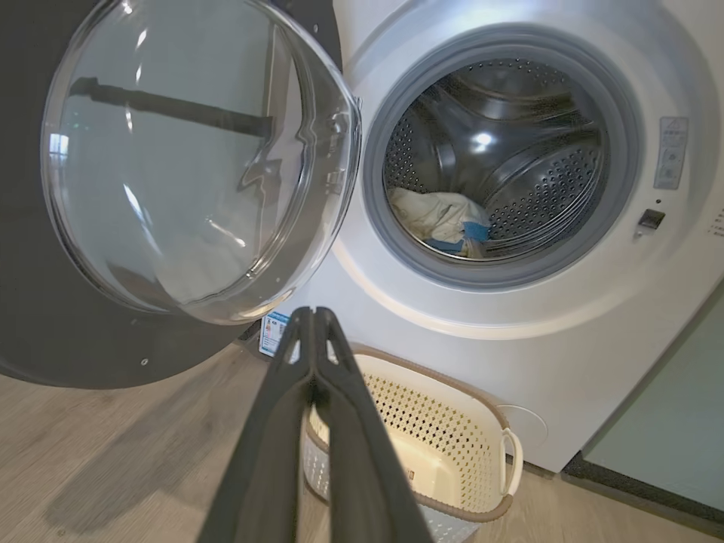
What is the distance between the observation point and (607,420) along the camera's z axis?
2.000 ft

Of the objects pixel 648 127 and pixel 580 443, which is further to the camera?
pixel 580 443

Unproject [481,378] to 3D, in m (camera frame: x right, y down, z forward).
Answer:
(0.194, 0.176, 0.636)

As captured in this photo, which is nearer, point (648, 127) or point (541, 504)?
point (648, 127)

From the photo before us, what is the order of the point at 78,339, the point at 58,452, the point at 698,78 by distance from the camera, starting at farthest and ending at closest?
the point at 58,452 > the point at 698,78 > the point at 78,339

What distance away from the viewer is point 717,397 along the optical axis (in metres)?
0.539

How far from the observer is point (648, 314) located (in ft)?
1.686

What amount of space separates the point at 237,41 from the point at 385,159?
11.45 inches

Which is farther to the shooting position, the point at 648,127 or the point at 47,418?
the point at 47,418

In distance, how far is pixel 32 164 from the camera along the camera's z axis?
7.30 inches

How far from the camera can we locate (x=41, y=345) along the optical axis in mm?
225

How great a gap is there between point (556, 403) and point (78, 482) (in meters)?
0.765

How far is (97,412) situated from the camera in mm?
622

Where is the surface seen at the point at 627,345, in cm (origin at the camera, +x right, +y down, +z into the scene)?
(36.1, 10.1, 54.1)

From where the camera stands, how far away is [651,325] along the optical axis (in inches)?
20.45

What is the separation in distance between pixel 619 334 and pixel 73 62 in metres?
0.658

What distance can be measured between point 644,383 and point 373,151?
1.663 ft

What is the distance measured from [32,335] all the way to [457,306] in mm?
539

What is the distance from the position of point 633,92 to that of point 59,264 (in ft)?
1.877

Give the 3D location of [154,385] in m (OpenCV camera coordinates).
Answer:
(-0.420, 0.234, 0.698)

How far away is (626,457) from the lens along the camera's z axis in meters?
0.627

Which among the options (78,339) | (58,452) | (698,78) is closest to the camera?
(78,339)

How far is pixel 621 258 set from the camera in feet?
1.663
